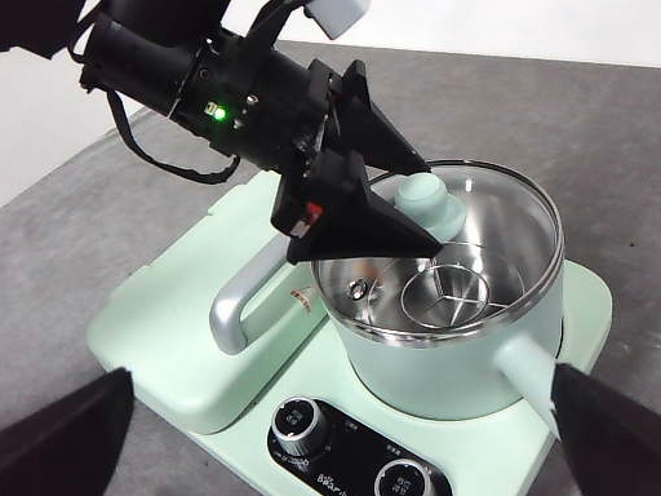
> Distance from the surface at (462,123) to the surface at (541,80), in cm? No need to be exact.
12 cm
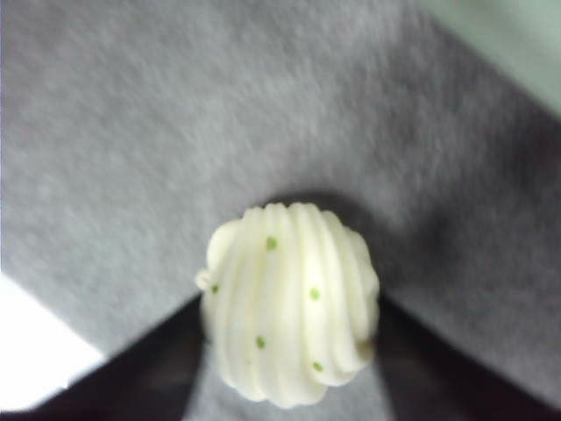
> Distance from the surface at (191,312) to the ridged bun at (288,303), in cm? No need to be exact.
3 cm
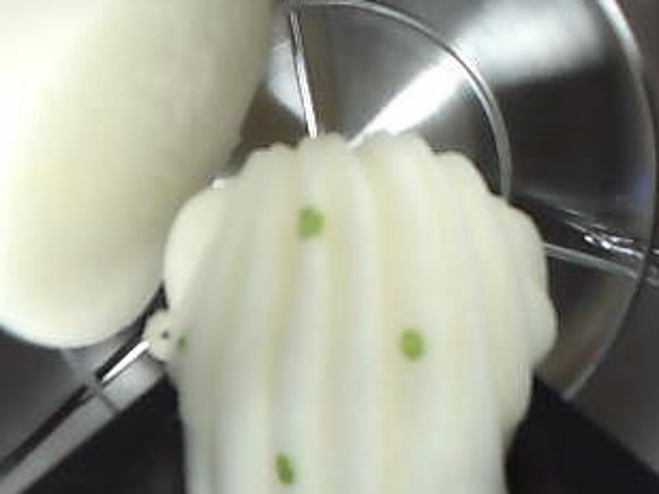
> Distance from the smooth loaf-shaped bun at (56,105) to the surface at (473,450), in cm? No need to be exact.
6 cm
